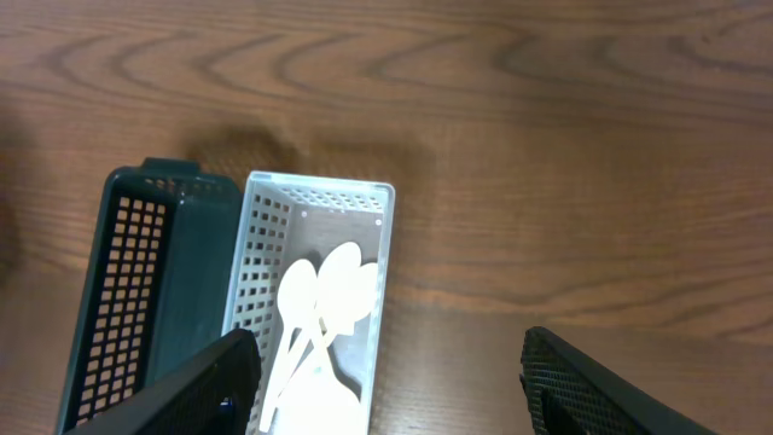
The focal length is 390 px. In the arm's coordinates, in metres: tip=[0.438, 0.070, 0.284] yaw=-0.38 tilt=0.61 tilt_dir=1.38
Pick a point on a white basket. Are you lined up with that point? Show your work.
White basket: pixel (307, 213)
Going straight down, the gripper lands at: (423, 302)
Error right in the picture ≈ -0.118 m
Error up in the picture ≈ 0.088 m
Picture right, in the arm's axes = (cos(yaw), sin(yaw)) = (cos(-0.38), sin(-0.38)) = (0.929, -0.371)
Picture up, in the arm's axes = (-sin(yaw), cos(yaw)) = (0.371, 0.929)
Move = error right · picture right + error up · picture up = -0.118 · (0.929, -0.371) + 0.088 · (0.371, 0.929) = (-0.077, 0.126) m
Target = tip + move = (0.438, 0.070) + (-0.077, 0.126) = (0.361, 0.196) m
Length of the move = √((-0.077)² + 0.126²) = 0.148 m
Lined up (within 0.02 m)? 0.148 ≥ 0.02, so no
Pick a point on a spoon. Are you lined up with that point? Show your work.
Spoon: pixel (296, 295)
Going straight down, the gripper lands at: (423, 302)
Error right in the picture ≈ -0.123 m
Error up in the picture ≈ 0.006 m
Picture right, in the arm's axes = (cos(yaw), sin(yaw)) = (cos(-0.38), sin(-0.38)) = (0.929, -0.371)
Picture up, in the arm's axes = (-sin(yaw), cos(yaw)) = (0.371, 0.929)
Move = error right · picture right + error up · picture up = -0.123 · (0.929, -0.371) + 0.006 · (0.371, 0.929) = (-0.112, 0.051) m
Target = tip + move = (0.438, 0.070) + (-0.112, 0.051) = (0.326, 0.121) m
Length of the move = √((-0.112)² + 0.051²) = 0.123 m
Lined up (within 0.02 m)? 0.123 ≥ 0.02, so no
